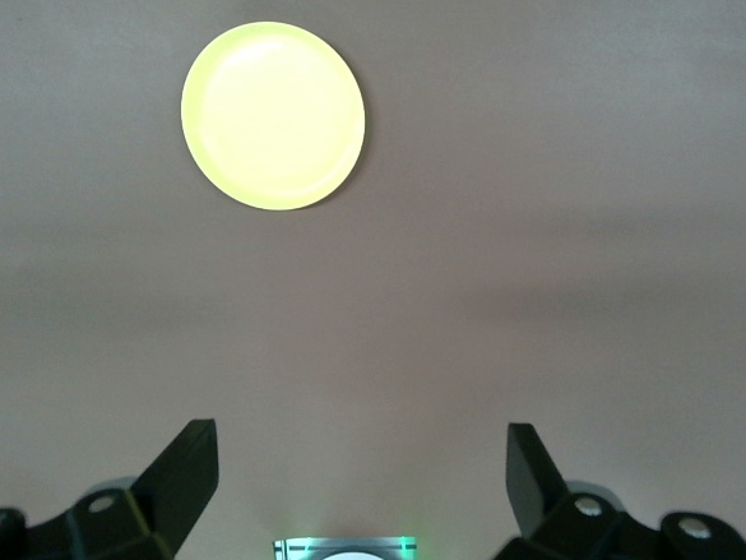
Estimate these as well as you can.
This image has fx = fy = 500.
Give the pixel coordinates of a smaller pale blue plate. No smaller pale blue plate in view, so I can't say.
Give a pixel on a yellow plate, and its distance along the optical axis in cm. (x=273, y=116), 50.9 cm
